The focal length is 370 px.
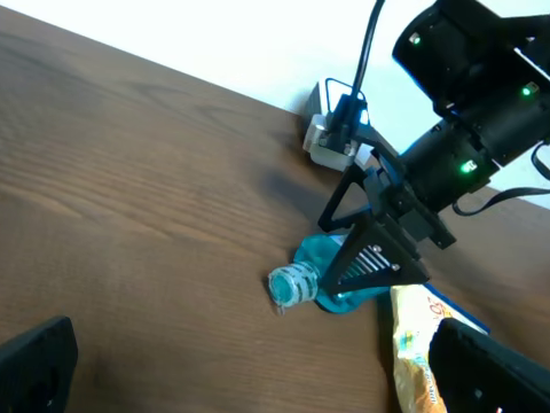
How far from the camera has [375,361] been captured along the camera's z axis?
12.40 inches

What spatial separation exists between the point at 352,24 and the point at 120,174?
41.3 cm

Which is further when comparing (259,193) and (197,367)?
(259,193)

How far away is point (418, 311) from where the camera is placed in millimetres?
326

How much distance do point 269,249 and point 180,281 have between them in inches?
3.99

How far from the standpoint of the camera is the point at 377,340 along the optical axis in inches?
13.17

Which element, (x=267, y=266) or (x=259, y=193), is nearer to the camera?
(x=267, y=266)

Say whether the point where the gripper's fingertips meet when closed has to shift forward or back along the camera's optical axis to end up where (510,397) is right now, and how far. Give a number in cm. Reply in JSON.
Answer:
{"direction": "back", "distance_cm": 2.4}

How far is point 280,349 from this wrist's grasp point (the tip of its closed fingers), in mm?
201

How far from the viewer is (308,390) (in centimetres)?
26.7

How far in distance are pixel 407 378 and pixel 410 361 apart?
12mm

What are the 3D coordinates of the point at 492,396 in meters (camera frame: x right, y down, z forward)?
(0.043, 0.038, 0.076)

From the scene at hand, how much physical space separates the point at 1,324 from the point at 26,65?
32.2 cm

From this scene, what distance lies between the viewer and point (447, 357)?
0.091m

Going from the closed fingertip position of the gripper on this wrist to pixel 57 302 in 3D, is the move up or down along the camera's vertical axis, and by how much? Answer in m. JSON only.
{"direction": "down", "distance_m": 0.028}

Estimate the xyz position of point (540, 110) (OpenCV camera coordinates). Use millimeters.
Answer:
(177, -64, 259)

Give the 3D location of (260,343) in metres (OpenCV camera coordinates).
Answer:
(-0.011, 0.102, 0.277)

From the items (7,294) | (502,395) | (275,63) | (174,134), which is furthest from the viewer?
(275,63)

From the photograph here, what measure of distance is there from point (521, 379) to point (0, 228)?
298 millimetres

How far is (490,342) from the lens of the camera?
0.264ft

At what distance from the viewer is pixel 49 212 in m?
0.276

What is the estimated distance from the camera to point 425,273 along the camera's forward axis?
27.0 centimetres

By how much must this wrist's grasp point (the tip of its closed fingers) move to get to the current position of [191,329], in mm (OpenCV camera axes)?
(-52, 53, 165)

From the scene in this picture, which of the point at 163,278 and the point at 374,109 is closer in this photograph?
the point at 163,278

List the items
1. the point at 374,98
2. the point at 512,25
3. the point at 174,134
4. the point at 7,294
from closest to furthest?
the point at 7,294, the point at 512,25, the point at 174,134, the point at 374,98

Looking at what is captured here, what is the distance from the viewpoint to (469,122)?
0.278m

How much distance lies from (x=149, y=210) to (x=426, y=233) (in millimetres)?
228
